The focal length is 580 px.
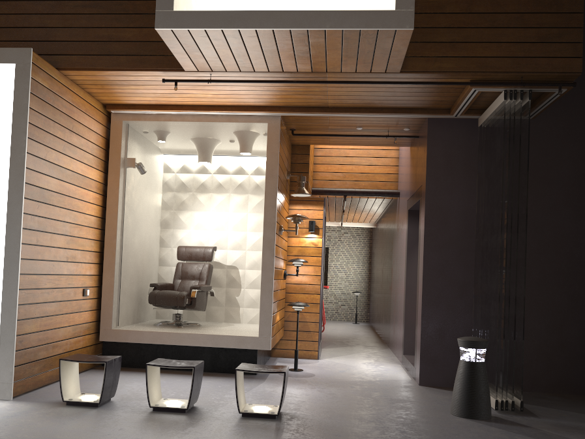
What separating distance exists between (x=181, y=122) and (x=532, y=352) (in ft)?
15.6

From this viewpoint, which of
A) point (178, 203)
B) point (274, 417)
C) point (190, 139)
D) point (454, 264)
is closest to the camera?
point (274, 417)

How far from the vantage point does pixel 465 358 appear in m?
5.09

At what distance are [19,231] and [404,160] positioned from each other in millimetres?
5801

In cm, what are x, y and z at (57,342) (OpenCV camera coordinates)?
(-235, 123, 567)

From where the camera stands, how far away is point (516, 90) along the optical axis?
551 centimetres

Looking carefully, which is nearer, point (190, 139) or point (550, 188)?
point (550, 188)

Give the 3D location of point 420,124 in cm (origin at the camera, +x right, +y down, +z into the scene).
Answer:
(154, -114, 709)

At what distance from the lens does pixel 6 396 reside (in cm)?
485

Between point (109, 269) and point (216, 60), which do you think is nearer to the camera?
point (216, 60)

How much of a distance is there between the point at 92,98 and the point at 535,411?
220 inches

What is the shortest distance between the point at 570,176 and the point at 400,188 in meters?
3.11

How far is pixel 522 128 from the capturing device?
18.5ft

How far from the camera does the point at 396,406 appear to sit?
5.32 metres

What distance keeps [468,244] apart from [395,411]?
230cm

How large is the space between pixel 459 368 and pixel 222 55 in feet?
11.4

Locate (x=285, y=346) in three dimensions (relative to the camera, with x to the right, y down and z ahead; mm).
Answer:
(-102, 1806, 8154)

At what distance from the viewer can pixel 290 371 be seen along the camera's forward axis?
7.01 metres

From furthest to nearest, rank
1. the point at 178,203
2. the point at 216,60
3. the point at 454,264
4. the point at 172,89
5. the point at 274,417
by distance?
the point at 178,203 → the point at 454,264 → the point at 172,89 → the point at 216,60 → the point at 274,417

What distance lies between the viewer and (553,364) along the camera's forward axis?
6.36m

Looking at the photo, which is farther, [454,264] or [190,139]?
[190,139]

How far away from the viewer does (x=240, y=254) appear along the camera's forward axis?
8279 mm

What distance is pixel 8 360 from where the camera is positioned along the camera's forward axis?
16.0ft
